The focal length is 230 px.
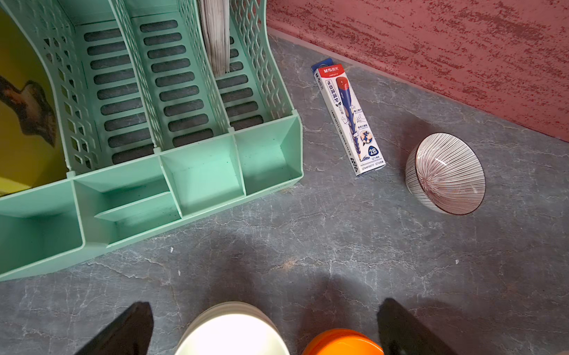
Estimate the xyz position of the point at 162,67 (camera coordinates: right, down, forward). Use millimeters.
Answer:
(-191, -159, 348)

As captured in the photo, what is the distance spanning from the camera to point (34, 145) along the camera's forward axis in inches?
8.32

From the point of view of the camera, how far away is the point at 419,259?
38.0cm

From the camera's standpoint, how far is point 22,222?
232mm

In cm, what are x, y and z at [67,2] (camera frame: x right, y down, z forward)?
(-30.0, -22.7, 29.8)

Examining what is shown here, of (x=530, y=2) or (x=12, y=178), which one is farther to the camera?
(x=530, y=2)

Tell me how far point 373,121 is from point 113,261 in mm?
437

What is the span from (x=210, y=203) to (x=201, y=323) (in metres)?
0.128

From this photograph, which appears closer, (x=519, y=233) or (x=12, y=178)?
(x=12, y=178)

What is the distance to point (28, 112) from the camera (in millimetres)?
213

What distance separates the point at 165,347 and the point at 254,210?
0.186 meters

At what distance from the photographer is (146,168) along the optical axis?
24.6cm

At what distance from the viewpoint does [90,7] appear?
1.036ft

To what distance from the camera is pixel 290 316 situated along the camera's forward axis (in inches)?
12.18

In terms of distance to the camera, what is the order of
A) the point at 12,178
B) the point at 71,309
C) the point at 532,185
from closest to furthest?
the point at 12,178, the point at 71,309, the point at 532,185

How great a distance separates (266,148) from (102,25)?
0.308 m

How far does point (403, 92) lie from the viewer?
18.00 inches

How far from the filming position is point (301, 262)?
33.1 centimetres

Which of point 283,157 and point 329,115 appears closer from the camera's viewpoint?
point 283,157

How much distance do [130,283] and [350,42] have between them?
1.637 feet

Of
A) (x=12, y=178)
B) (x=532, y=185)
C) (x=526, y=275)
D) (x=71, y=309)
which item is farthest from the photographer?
(x=532, y=185)

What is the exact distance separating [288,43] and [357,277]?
0.378m

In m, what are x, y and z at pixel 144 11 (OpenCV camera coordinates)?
(-0.222, -0.247, 0.353)
